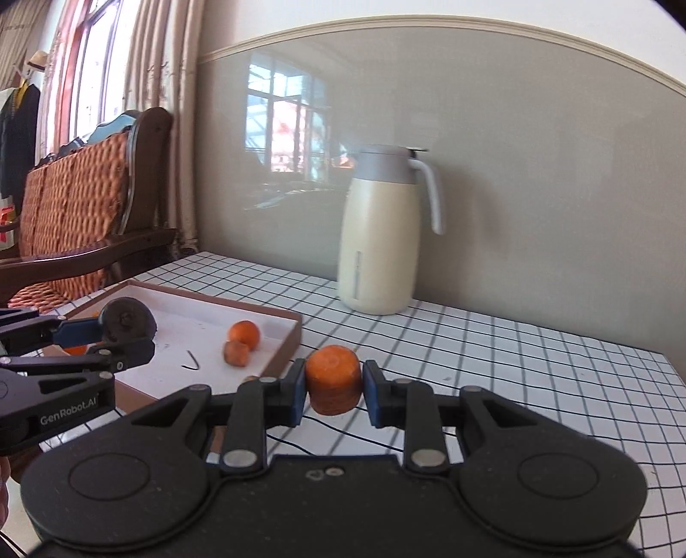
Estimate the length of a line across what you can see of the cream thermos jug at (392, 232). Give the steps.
Real size ≈ 26.9 cm
Endpoints: (381, 314), (404, 147)
Size in pixels = √((404 − 381)² + (314 − 147)²) = 169 px
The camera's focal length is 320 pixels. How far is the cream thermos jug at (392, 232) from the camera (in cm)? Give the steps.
Depth = focal length × real size ÷ size in pixels = 320 × 26.9 ÷ 169 = 50.9 cm
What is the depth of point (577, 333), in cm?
50.0
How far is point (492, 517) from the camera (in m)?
0.038
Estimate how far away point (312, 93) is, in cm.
59.3
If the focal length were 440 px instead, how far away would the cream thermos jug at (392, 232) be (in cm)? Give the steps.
Depth = focal length × real size ÷ size in pixels = 440 × 26.9 ÷ 169 = 70.0 cm
